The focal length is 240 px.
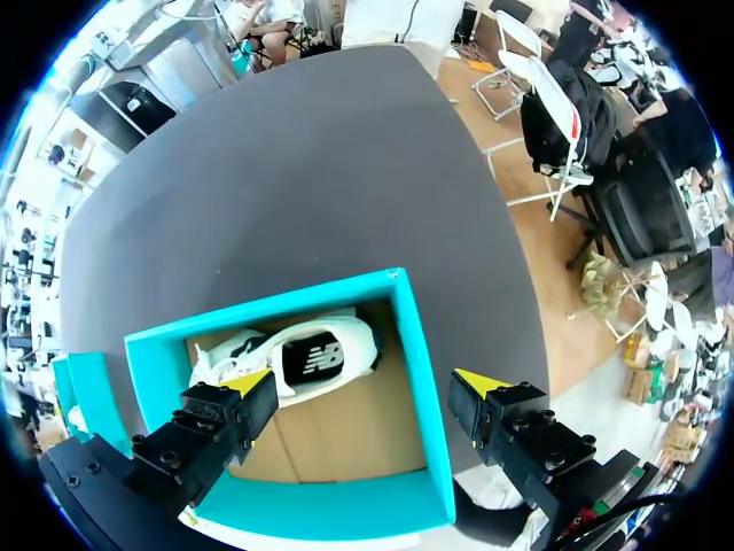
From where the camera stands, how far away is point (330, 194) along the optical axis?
1.187 ft

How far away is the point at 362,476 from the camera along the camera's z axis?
0.289 metres

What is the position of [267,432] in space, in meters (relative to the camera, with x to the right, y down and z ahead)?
(-0.152, 0.237, 0.306)

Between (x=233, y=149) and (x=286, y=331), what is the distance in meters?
0.399

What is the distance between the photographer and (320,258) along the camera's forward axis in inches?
13.67

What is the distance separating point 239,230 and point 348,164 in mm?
212

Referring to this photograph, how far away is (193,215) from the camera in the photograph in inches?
14.62

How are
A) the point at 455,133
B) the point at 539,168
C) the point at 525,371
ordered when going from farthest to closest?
1. the point at 539,168
2. the point at 455,133
3. the point at 525,371

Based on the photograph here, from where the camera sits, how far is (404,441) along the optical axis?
299 millimetres

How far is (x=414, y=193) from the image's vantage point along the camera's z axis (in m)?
0.357

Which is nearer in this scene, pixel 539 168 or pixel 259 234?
pixel 259 234

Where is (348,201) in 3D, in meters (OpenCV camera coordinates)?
(-0.026, -0.123, 0.359)

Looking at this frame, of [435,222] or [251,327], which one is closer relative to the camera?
[251,327]

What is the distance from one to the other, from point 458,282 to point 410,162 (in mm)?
212

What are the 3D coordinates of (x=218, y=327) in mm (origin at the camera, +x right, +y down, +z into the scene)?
(-197, 62, 280)

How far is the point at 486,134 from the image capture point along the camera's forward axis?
1.190 metres

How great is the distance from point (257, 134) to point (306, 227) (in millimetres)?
253

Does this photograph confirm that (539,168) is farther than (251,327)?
Yes

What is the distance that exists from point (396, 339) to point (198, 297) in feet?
1.092

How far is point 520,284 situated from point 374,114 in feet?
1.315

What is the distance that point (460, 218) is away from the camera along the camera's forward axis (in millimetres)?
348

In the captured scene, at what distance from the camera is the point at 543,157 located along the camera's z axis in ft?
2.232

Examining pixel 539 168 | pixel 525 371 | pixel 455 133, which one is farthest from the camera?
pixel 539 168
